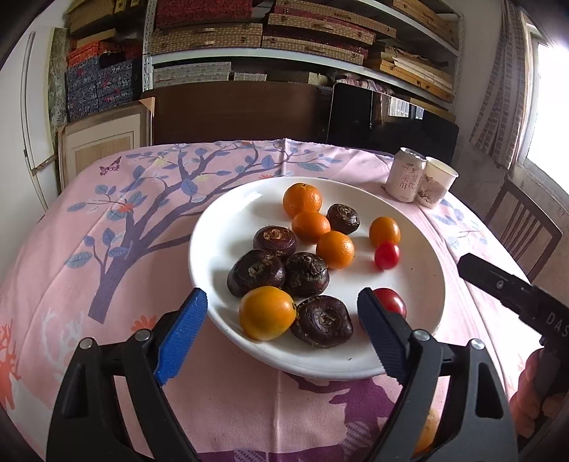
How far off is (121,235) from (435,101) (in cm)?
166.7

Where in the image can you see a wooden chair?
(523, 227)

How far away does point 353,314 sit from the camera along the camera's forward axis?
0.570ft

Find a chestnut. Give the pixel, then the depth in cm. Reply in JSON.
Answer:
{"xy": [322, 325], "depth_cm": 13.9}

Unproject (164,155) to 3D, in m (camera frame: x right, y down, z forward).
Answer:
(-0.241, -0.162, 0.384)

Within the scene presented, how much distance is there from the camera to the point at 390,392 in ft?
0.40

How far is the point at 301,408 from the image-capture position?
11.5 cm

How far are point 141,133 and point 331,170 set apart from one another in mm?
918

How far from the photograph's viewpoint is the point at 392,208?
10.48 inches

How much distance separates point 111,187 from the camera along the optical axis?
0.976 ft

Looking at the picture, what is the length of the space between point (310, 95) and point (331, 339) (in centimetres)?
109.1

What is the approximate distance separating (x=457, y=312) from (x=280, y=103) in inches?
41.47

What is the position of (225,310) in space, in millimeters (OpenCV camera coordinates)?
(-39, 54, 143)

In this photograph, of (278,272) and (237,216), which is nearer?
(278,272)

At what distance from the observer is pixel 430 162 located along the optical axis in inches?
12.31

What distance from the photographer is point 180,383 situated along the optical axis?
0.12 m

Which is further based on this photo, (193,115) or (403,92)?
(403,92)

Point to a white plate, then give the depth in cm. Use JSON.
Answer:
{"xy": [231, 227], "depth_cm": 23.0}

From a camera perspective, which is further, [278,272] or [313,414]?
[278,272]

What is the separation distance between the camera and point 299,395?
123 mm
